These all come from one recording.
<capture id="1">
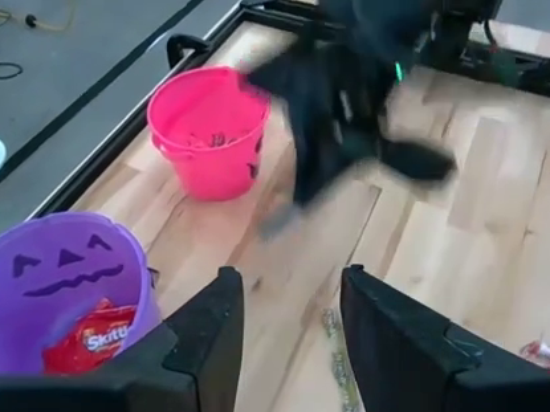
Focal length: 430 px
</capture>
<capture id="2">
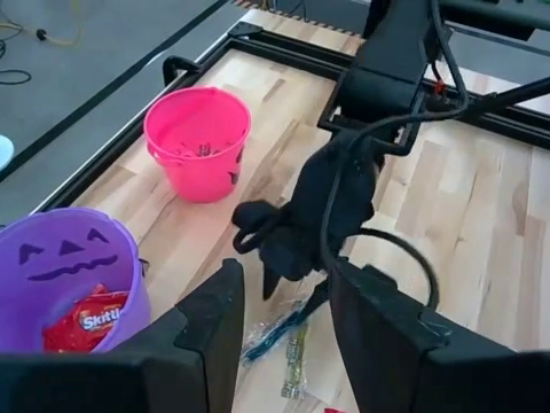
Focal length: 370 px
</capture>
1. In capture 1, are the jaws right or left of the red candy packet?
right
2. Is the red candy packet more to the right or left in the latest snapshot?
left
